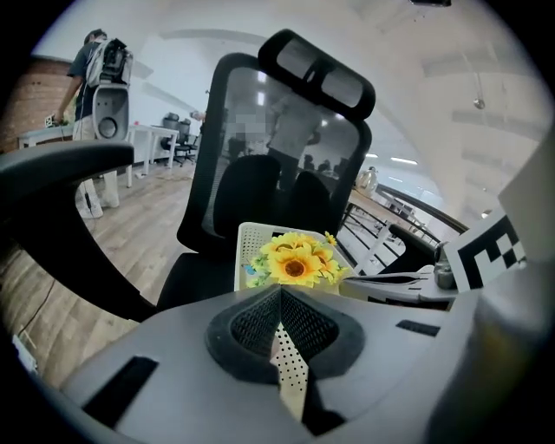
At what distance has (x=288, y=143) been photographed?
324 mm

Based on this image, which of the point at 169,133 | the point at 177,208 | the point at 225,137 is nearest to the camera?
the point at 225,137

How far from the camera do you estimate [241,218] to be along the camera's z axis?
362 mm

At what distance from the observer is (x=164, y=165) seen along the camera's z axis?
6.799ft

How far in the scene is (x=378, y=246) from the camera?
1191 millimetres

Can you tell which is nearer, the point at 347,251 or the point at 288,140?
the point at 288,140

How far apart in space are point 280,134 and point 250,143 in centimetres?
8.5

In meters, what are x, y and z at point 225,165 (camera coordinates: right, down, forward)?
(-0.135, -0.139, 0.298)

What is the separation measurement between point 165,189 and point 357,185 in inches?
82.96

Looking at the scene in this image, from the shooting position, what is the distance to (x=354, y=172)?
401 millimetres

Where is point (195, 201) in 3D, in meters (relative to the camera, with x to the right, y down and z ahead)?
(-0.223, -0.051, 0.311)

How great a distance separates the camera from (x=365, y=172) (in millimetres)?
895

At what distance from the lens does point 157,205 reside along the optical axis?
3.407ft

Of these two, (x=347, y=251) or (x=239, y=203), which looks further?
(x=347, y=251)

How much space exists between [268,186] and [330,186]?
0.663 ft

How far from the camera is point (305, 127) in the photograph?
320 millimetres

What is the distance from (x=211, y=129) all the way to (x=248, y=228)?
0.265 meters

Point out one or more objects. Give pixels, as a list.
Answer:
- white perforated basket (251, 247)
